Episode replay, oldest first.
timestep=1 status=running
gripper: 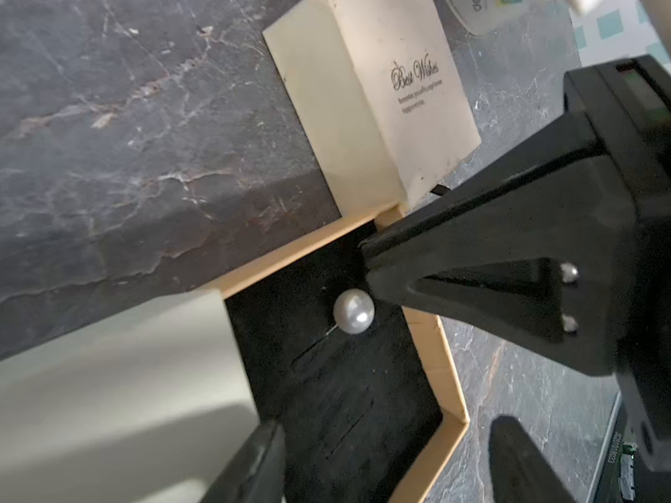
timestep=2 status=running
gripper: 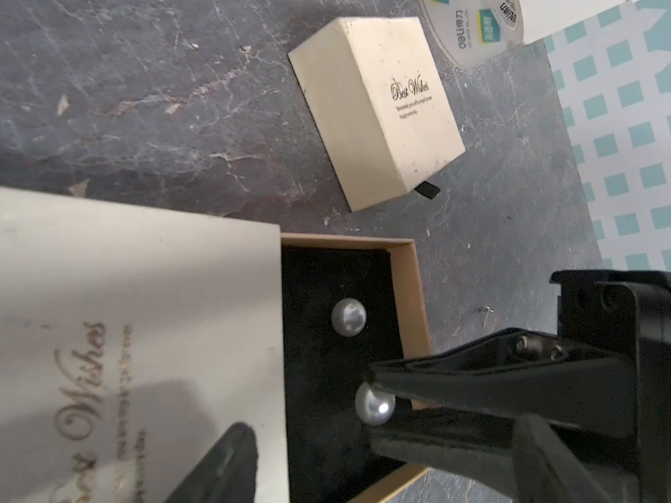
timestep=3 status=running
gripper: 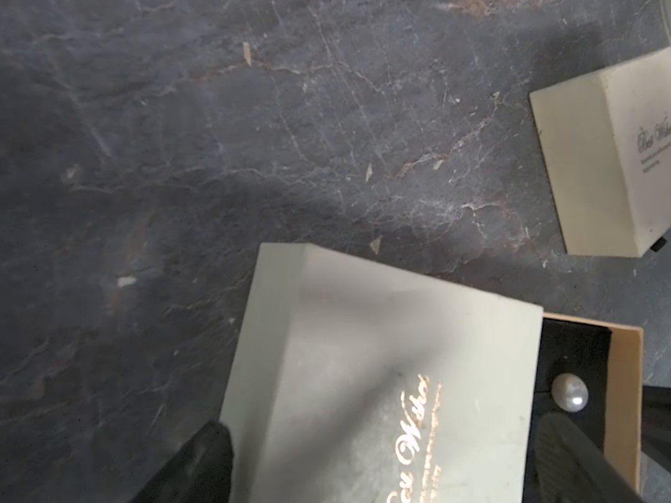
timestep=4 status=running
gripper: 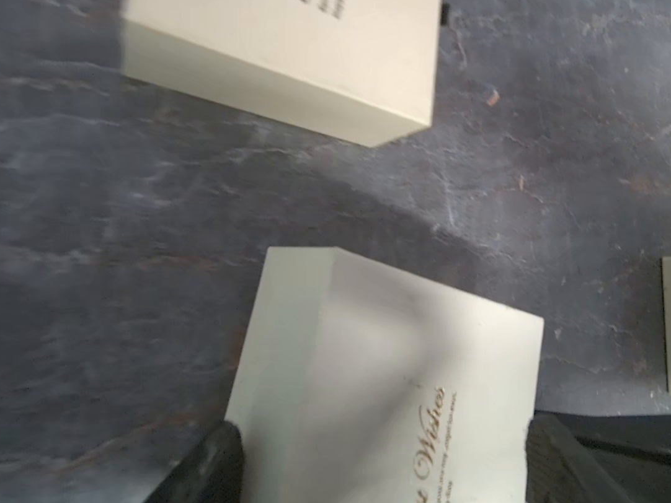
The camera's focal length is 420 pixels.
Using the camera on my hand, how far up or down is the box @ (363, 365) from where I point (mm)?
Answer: 14mm up
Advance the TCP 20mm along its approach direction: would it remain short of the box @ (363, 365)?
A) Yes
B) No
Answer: B)
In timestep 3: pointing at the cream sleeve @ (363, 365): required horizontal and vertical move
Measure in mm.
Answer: 5mm left, then 9mm up
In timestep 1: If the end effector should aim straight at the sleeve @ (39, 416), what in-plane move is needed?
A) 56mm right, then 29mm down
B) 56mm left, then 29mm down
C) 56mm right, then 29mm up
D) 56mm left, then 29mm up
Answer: D)
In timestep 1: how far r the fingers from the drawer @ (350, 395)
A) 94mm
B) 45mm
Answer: B)
